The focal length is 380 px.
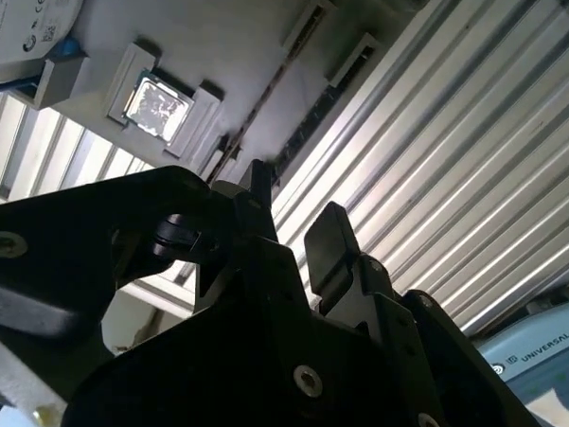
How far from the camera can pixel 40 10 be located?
185 millimetres

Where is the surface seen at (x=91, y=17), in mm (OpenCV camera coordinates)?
(-118, -120, 225)

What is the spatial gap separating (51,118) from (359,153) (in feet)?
0.738

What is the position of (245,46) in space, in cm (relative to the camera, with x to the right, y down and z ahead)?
(-2.4, -10.5, 23.5)

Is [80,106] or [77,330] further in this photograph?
[80,106]

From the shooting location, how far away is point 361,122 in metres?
0.268

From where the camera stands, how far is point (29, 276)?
0.063 metres

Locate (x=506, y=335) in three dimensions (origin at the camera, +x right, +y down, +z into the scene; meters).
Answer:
(0.200, 0.110, 0.338)

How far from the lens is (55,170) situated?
283 mm

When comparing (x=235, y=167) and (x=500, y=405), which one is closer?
(x=500, y=405)

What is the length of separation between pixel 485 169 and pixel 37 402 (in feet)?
1.004

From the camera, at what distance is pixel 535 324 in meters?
0.328

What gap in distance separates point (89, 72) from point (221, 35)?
9.0 cm

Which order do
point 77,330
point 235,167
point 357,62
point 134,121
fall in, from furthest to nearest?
point 235,167
point 134,121
point 357,62
point 77,330

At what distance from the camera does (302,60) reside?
0.238 m

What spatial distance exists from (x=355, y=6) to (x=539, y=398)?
0.404 meters

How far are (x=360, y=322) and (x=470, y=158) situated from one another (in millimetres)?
231

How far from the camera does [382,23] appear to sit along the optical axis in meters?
0.230

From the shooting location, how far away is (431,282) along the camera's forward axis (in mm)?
341

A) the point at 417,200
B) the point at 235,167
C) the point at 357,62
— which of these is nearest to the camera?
the point at 357,62

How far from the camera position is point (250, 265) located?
0.087 metres

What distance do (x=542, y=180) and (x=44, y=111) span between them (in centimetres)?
37.5

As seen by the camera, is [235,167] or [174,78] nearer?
[174,78]
